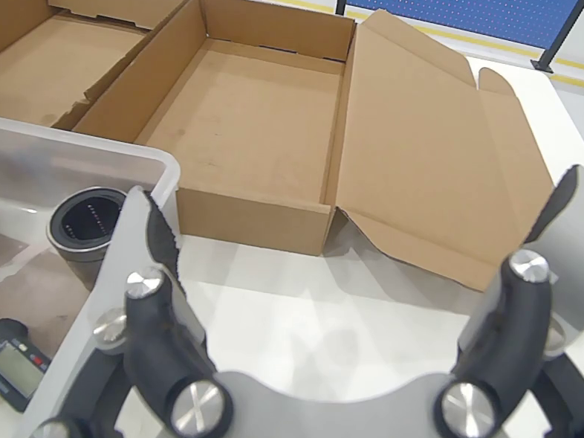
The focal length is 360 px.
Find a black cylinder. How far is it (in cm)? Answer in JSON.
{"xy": [85, 226], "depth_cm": 23.3}
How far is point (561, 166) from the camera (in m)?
0.44
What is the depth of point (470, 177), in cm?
36.7
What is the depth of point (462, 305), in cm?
30.0
